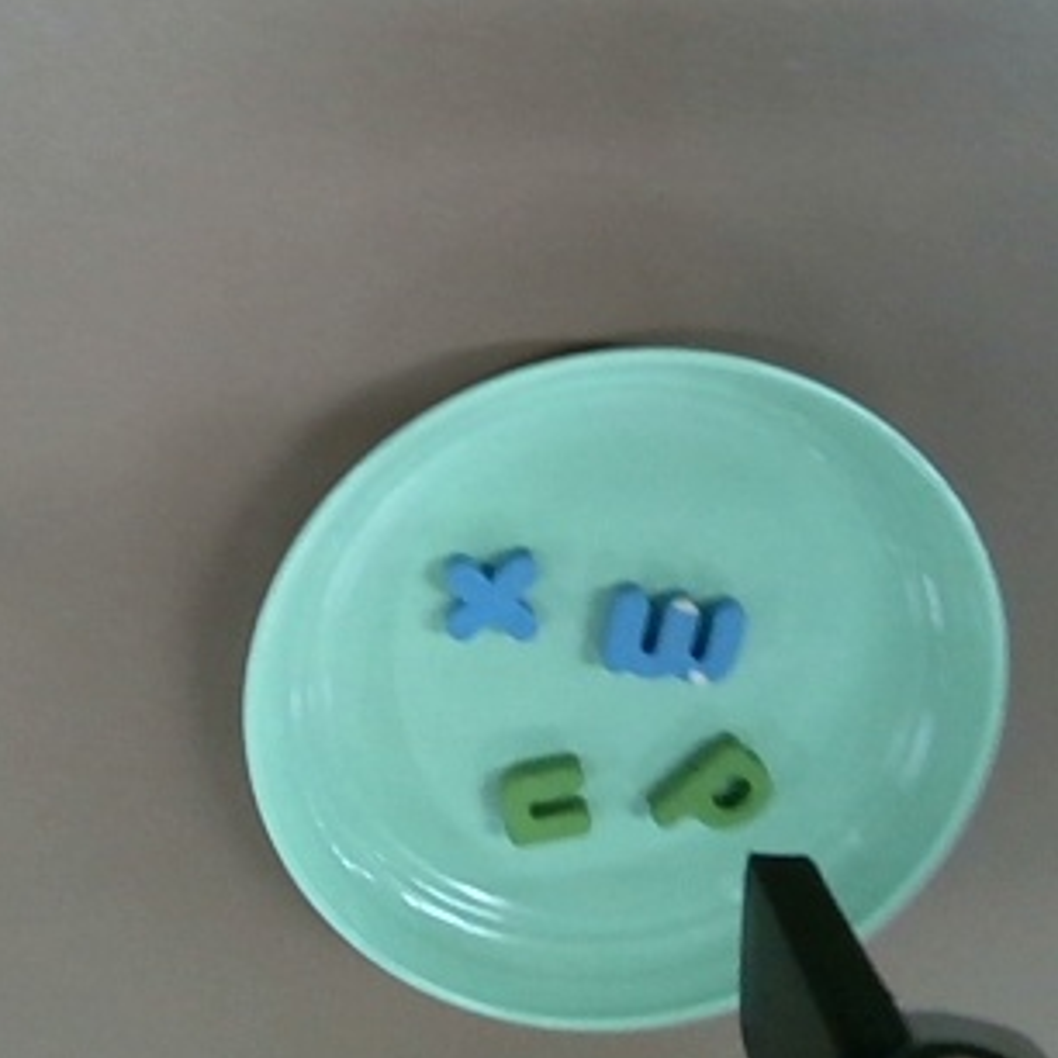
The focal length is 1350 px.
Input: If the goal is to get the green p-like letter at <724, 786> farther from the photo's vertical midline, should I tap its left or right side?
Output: Left.
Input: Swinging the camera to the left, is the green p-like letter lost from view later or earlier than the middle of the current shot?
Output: Earlier.
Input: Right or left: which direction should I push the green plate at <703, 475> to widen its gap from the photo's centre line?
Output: Right.
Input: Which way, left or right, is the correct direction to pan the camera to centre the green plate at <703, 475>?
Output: Right.
